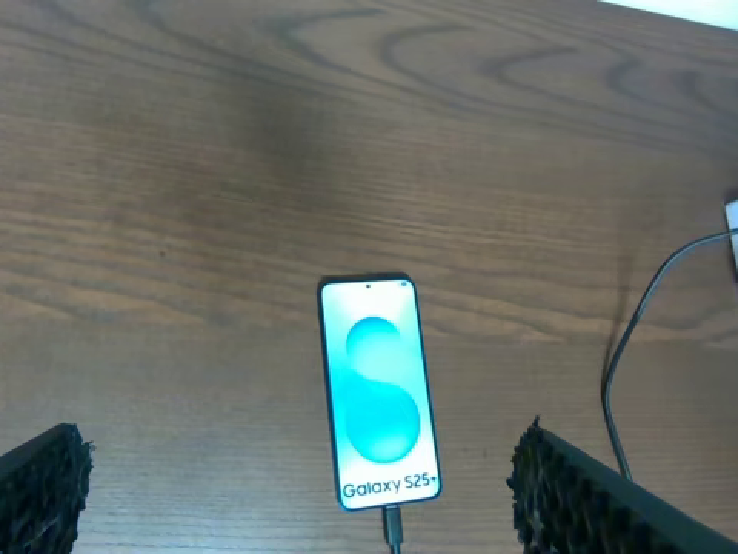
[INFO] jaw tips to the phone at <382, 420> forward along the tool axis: 0.199m
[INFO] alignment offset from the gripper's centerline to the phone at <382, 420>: right 0.054m, down 0.171m
